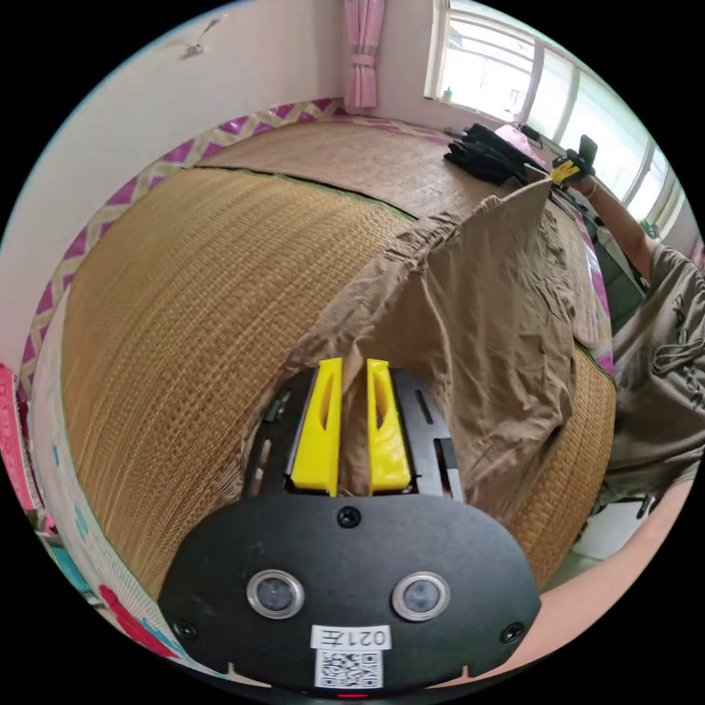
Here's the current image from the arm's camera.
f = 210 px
### If I'm looking through this camera, how far away is the spot at pixel (x=290, y=316)? A rough figure will do.
372 millimetres

### the depth at the spot at pixel (x=222, y=208)? A rough figure will do.
532 millimetres

### how much further back is the spot at pixel (x=465, y=212) compared to the spot at pixel (x=293, y=339)
A rough figure will do.
183 millimetres

### From where this photo was taken, how far away is the spot at pixel (x=184, y=360)? A rough figure will do.
335 millimetres

### Is the gap between the camera and the spot at pixel (x=431, y=191) smaller than 1100 millimetres? Yes or no?
yes

### Is the spot at pixel (x=208, y=368) more distant from the camera than 600 millimetres? Yes or no?
no

### distance from the spot at pixel (x=293, y=339) to the spot at pixel (x=465, y=212)? A rough figure will do.
690 millimetres

